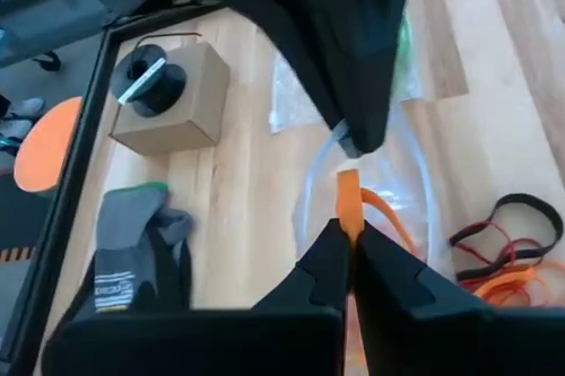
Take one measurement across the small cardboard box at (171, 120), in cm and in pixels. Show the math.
Actual span ~ 13.9 cm
Edge pixels: (143, 155), (222, 61)
Span in the image = sqrt((222 - 143)**2 + (155 - 61)**2) = 123 px
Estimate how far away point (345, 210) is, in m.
0.100
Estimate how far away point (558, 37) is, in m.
0.320
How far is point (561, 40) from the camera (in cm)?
31.9
